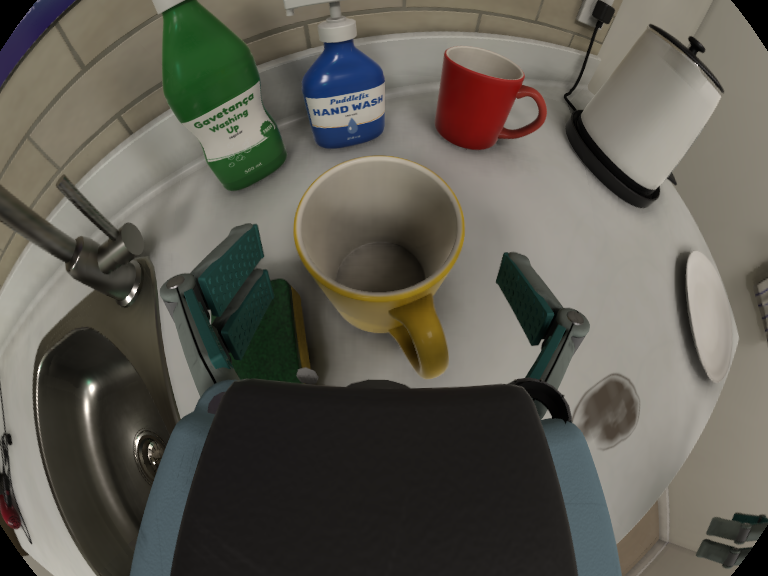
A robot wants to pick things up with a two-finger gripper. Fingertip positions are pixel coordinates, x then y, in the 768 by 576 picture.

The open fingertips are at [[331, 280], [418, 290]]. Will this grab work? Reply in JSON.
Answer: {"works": false, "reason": "too_narrow"}

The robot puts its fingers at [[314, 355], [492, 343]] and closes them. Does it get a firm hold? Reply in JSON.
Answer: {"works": false, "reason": "off_balance"}

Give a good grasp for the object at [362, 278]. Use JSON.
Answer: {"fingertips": [[296, 263], [461, 279]]}

